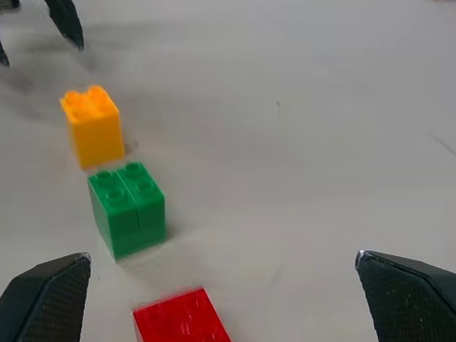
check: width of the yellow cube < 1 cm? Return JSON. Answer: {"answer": false}
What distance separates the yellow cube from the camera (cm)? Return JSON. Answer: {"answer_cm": 23.3}
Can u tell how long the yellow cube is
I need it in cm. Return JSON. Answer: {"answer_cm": 4.5}
